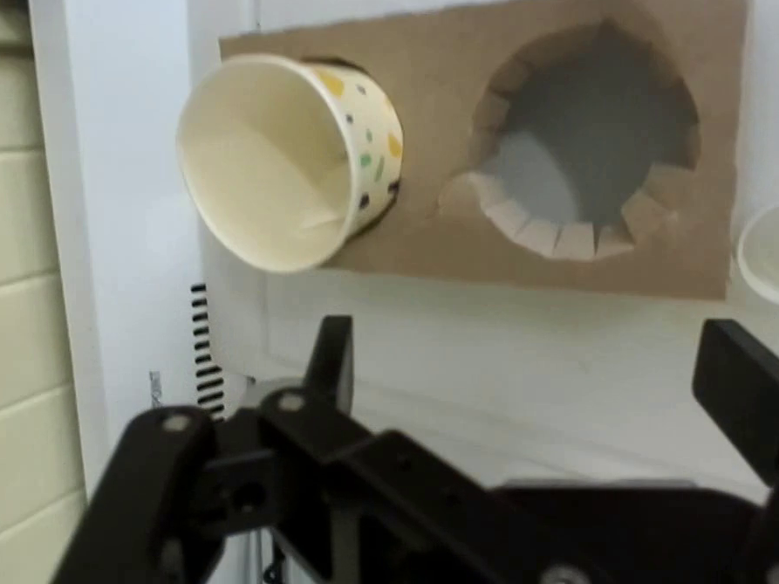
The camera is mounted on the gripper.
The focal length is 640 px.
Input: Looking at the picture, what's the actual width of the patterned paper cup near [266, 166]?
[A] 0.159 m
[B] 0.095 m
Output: B
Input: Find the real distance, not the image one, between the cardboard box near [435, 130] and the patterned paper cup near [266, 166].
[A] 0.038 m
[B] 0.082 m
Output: B
